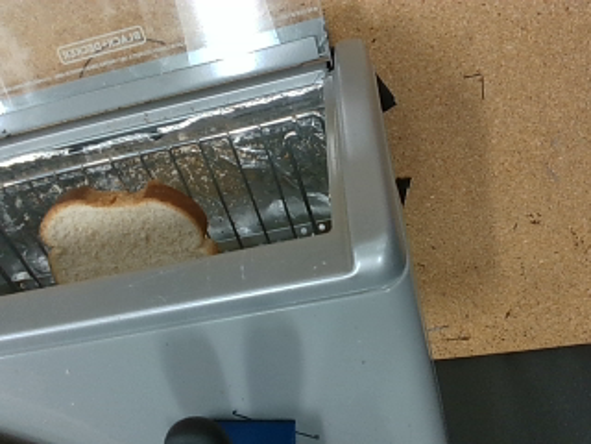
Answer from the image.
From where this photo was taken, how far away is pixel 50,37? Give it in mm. It's about 424 millimetres away.
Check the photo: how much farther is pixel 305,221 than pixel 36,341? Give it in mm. 166 millimetres farther.
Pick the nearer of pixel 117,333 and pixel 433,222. It's pixel 117,333.
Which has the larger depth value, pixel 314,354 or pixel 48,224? Pixel 48,224 is the farther one.
